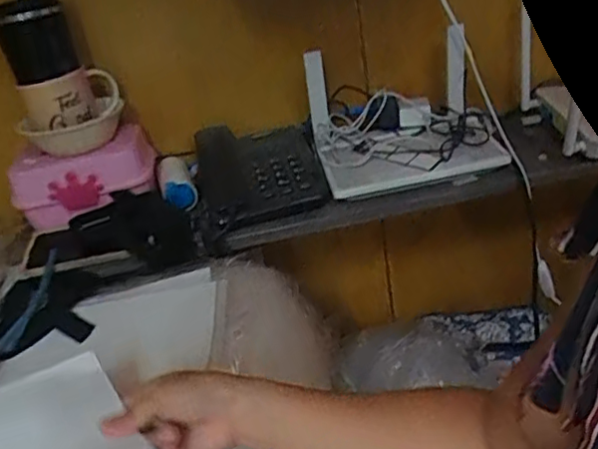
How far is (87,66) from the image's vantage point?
30.25 inches

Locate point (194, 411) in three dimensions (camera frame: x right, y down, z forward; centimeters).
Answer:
(-7.4, 13.3, 42.7)

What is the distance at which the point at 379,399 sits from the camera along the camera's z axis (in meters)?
0.439

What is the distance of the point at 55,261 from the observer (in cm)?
71.7

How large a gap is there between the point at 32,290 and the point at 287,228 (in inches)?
12.09

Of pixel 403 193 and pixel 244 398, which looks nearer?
pixel 244 398

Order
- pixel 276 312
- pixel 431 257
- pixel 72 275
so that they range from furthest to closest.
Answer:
1. pixel 431 257
2. pixel 72 275
3. pixel 276 312

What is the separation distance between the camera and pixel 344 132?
2.750 ft

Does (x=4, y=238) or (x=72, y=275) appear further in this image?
(x=4, y=238)

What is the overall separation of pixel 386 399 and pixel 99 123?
0.506m

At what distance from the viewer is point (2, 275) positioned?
710 millimetres

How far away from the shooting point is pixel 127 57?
73.2 centimetres

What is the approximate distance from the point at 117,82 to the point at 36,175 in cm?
15.3

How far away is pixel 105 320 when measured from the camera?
2.111 feet

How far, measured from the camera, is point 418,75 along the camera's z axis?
3.116 ft

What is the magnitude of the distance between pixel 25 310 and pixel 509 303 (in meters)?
0.769

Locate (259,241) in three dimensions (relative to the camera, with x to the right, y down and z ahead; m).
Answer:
(-0.048, 0.021, 0.731)

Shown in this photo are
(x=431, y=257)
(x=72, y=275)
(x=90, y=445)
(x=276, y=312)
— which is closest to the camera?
(x=90, y=445)

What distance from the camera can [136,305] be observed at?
0.645 meters

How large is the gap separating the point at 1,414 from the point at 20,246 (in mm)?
414

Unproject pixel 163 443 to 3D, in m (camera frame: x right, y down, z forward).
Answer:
(-0.092, 0.150, 0.411)

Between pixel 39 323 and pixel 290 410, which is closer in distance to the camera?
pixel 290 410

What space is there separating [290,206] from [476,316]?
464 mm
